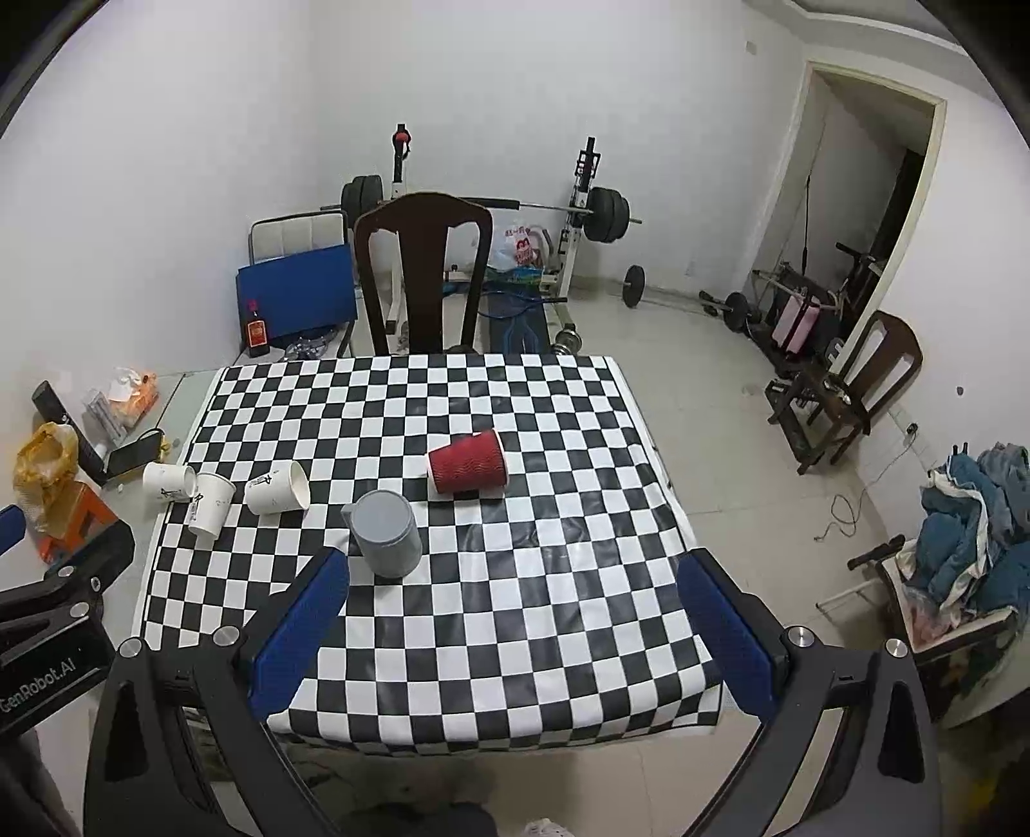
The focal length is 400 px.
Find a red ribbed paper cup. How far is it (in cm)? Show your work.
Location: (470, 463)
Edges: (428, 472), (503, 456)
Apparent span = √((503 - 428)² + (472 - 456)²) = 77 px
Physical span ≈ 10.4 cm
Distance = focal length · physical span / apparent span = 400 · 10.4 / 77 = 54.0 cm
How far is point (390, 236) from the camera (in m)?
2.031
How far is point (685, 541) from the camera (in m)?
0.546
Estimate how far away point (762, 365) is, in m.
2.296
